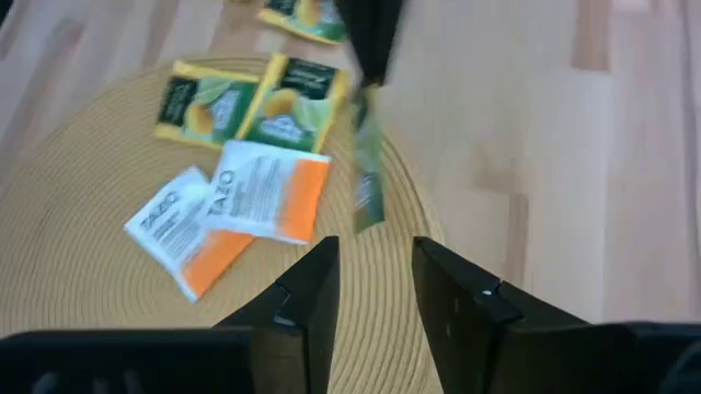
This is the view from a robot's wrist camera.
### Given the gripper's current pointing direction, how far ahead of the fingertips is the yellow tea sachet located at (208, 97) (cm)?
18.4 cm.

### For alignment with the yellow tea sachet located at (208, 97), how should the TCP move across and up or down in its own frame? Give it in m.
Left: 0.117 m and up: 0.029 m.

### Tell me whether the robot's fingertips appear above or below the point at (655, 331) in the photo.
Above.

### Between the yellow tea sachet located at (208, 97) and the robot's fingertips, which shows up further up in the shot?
The yellow tea sachet located at (208, 97).

